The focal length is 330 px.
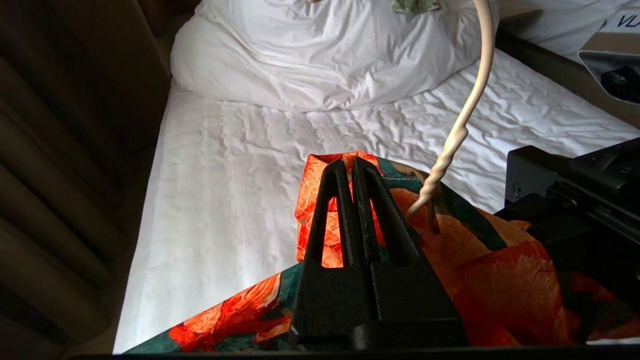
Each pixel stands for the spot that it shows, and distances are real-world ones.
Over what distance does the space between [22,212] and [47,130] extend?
1.441 feet

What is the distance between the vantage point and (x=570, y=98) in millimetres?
835

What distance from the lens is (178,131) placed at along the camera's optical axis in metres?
0.988

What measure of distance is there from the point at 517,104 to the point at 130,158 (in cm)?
192.4

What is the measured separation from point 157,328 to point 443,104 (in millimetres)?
850

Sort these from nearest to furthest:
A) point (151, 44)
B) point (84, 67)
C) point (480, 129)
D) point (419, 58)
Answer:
point (480, 129) → point (419, 58) → point (151, 44) → point (84, 67)

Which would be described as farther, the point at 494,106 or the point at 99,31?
the point at 99,31

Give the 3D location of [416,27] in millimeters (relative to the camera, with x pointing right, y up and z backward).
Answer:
(268, 427, -884)

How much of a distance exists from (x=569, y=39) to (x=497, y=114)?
1.036 meters

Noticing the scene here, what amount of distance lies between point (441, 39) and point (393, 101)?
214mm

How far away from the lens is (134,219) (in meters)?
1.574

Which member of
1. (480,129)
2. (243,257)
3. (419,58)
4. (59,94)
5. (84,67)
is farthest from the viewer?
(84,67)

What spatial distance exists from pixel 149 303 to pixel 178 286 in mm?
55

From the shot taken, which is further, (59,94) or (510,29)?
(510,29)

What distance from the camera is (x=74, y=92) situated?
1.572m

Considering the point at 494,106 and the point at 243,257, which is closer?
the point at 243,257

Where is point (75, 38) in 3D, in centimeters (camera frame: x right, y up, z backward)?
(-125.7, 74.6, -166.8)

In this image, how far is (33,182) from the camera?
1.135 m

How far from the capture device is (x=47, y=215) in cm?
113.9

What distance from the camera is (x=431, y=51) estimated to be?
2.973ft

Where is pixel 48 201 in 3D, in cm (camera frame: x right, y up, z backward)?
(-99.7, -6.8, -118.6)

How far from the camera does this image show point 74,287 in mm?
1145

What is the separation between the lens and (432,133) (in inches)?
32.03
